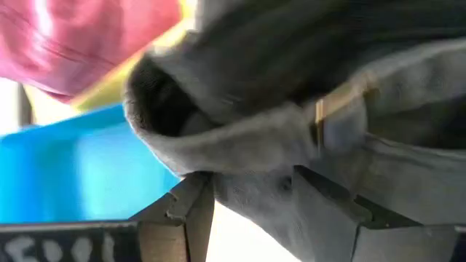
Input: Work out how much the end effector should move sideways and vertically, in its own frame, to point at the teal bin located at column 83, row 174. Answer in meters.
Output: Move the gripper 0.243 m left and 0.126 m down.
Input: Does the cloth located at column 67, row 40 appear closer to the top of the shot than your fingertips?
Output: Yes.
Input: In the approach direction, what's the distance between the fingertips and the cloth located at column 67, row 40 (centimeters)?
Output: 17.4 cm ahead.
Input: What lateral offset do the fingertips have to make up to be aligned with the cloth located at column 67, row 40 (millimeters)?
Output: About 192 mm left, I think.
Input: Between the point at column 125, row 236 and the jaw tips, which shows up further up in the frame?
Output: The jaw tips are further up in the frame.
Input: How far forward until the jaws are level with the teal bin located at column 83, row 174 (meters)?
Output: Approximately 0.217 m.
